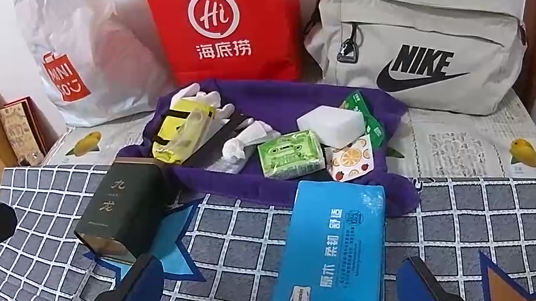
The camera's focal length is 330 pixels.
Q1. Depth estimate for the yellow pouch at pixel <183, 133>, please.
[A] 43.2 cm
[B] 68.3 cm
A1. A

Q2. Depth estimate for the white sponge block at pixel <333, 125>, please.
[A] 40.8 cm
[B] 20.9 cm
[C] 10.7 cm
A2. A

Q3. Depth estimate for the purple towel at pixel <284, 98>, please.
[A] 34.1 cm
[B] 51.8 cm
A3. B

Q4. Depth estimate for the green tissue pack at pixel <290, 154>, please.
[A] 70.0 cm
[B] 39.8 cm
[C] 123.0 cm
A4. B

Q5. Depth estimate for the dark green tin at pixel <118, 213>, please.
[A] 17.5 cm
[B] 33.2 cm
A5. B

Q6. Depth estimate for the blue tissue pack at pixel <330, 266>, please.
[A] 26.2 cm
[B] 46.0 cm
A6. A

